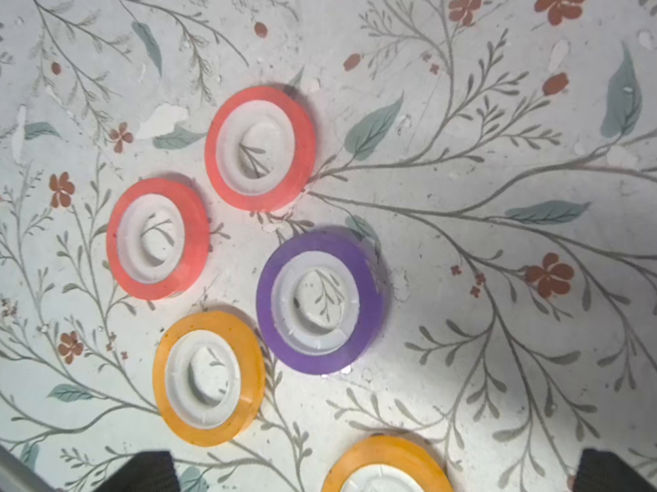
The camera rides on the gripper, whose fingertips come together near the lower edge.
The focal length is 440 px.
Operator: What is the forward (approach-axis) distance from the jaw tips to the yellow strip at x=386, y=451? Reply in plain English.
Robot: The along-axis distance from the fingertips to the yellow strip at x=386, y=451 works out to 55 mm.
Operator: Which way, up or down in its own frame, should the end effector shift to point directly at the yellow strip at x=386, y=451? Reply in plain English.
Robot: For pointing at the yellow strip at x=386, y=451, the required vertical shift in the gripper frame is down.
